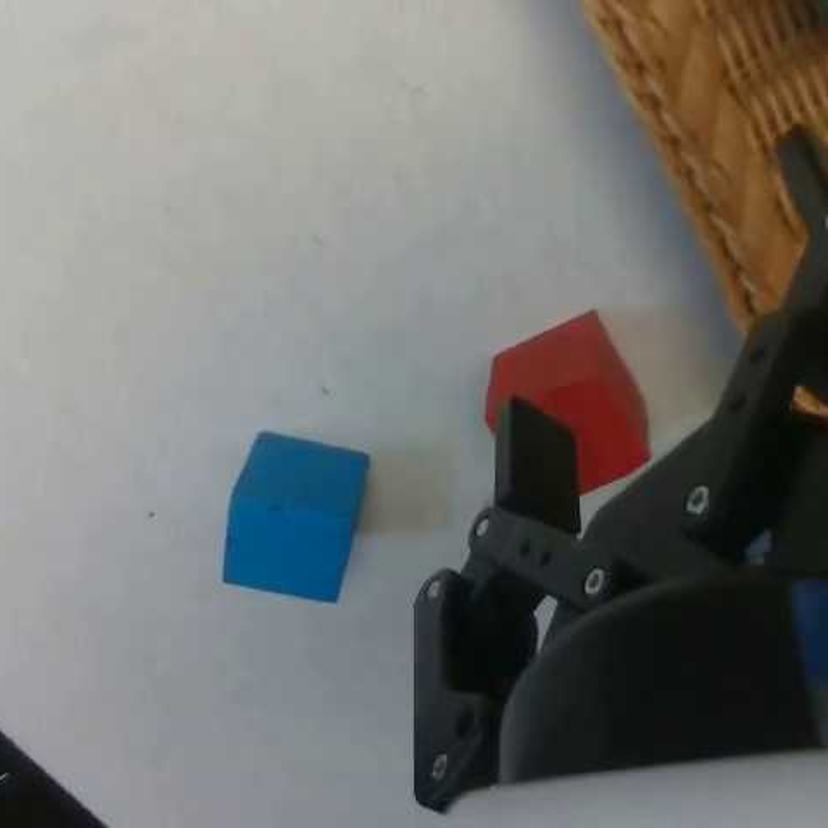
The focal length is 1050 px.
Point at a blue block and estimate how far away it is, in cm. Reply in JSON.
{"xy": [295, 504], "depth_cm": 43.0}
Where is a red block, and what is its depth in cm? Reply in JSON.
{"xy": [568, 370], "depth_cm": 39.4}
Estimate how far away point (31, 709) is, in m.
0.578
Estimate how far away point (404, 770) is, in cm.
58.8
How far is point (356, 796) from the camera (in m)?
0.603
